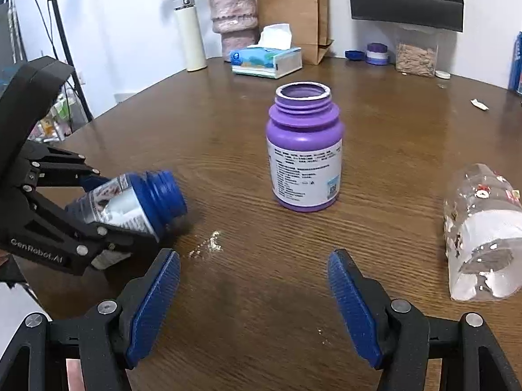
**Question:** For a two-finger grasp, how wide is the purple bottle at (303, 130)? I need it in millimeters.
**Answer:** 57 mm

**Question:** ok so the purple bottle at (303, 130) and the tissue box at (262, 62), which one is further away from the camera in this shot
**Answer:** the tissue box

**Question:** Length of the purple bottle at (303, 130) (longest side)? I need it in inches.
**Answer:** 4.2 in

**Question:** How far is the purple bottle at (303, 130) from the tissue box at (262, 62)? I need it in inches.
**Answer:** 15.9 in

